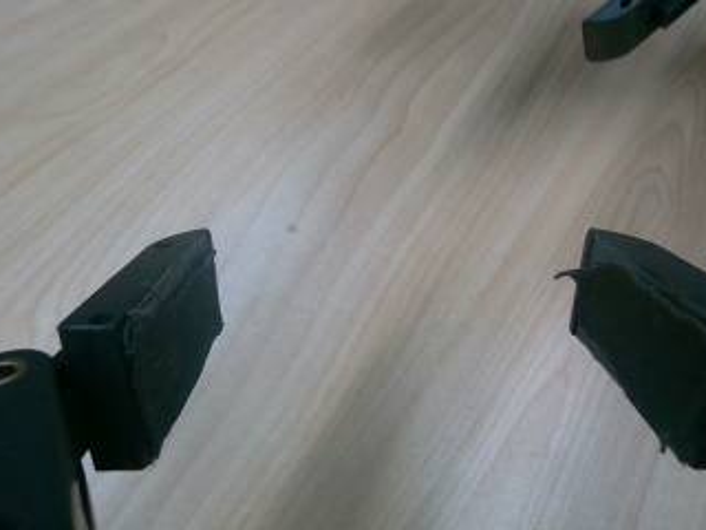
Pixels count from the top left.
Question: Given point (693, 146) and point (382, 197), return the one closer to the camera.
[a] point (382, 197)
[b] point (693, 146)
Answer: a

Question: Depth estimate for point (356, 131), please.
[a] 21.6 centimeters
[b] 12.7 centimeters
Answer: a

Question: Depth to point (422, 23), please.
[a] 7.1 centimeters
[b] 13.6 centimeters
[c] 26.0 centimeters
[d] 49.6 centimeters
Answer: c

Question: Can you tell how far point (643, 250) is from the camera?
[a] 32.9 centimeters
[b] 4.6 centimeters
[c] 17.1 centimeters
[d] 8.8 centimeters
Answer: d

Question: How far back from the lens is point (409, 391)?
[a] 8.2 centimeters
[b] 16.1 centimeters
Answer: b

